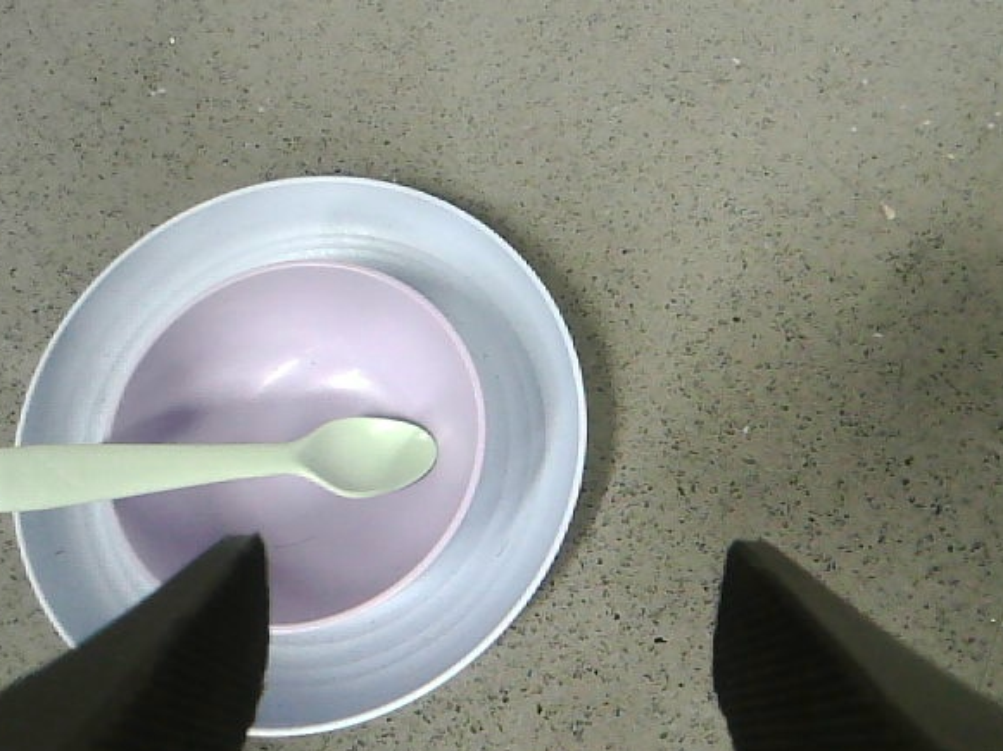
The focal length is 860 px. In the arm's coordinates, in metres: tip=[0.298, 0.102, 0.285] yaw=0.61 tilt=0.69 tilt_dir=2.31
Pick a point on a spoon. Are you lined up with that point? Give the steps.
Spoon: at (354, 456)
Where the gripper would land if lowered straight down: (548, 637)
Gap right in the image ~ -0.074 m
Gap up in the image ~ 0.065 m
Image right, in the arm's axes = (cos(yaw), sin(yaw)) = (cos(0.61), sin(0.61)) = (0.820, 0.573)
Image up, in the arm's axes = (-sin(yaw), cos(yaw)) = (-0.573, 0.820)
Move = gap right * image right + gap up * image up = -0.074 * (0.820, 0.573) + 0.065 * (-0.573, 0.820) = (-0.098, 0.011) m
Target = tip + move = (0.298, 0.102) + (-0.098, 0.011) = (0.200, 0.113) m
Length of the move = sqrt((-0.098)**2 + 0.011**2) = 0.099 m
Lined up (within 0.02 m)? 0.099 >= 0.02, so no
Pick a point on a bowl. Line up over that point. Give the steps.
Bowl: at (363, 655)
Where the gripper would land if lowered straight down: (548, 637)
Gap right in the image ~ -0.068 m
Gap up in the image ~ -0.008 m
Image right, in the arm's axes = (cos(yaw), sin(yaw)) = (cos(0.61), sin(0.61)) = (0.820, 0.573)
Image up, in the arm's axes = (-sin(yaw), cos(yaw)) = (-0.573, 0.820)
Move = gap right * image right + gap up * image up = -0.068 * (0.820, 0.573) + (-0.008) * (-0.573, 0.820) = (-0.051, -0.046) m
Target = tip + move = (0.298, 0.102) + (-0.051, -0.046) = (0.247, 0.056) m
Length of the move = sqrt((-0.051)**2 + (-0.046)**2) = 0.069 m
Lined up to begin with (within 0.02 m)? 0.069 >= 0.02, so no
